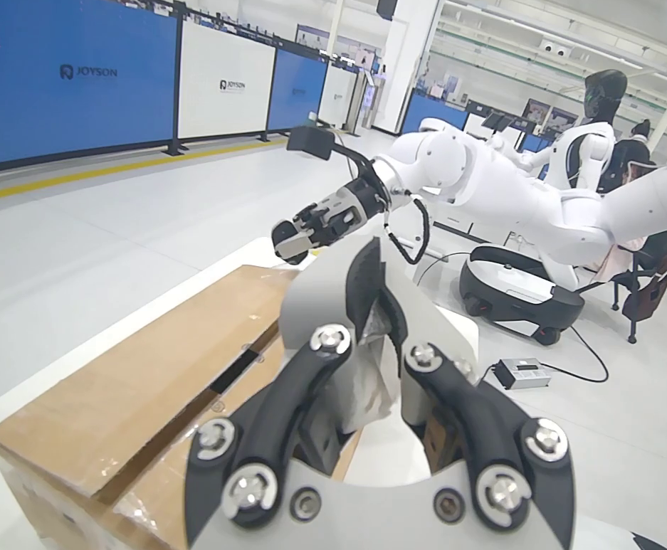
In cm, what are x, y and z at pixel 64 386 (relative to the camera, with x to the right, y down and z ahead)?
(-21.2, 8.8, 28.8)

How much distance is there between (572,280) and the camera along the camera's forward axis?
5.883 ft

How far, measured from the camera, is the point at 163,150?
9.856ft

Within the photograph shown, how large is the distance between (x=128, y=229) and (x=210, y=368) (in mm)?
1913

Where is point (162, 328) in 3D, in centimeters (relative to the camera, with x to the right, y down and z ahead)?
(-16.4, 5.2, 34.9)

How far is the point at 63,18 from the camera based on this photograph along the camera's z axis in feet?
6.225

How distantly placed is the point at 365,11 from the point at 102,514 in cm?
707.6

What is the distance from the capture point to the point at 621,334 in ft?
7.266

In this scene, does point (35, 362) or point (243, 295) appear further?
point (35, 362)

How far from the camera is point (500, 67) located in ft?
18.347

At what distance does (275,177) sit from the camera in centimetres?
316.6

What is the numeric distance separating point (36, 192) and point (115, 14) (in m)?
1.186

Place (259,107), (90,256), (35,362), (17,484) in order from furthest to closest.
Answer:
(259,107), (90,256), (35,362), (17,484)

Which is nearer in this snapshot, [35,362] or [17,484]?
[17,484]

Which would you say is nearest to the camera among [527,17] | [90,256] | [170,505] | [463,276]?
[170,505]

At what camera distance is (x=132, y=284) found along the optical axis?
1570 millimetres

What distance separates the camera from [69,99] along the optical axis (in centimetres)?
212.4

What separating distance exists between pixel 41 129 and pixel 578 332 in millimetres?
3582

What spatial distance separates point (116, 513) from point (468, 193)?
0.494 metres

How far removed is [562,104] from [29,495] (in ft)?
24.052

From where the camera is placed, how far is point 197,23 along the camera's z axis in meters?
2.641

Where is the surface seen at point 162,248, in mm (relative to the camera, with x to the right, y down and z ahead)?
(-872, -136, 1842)
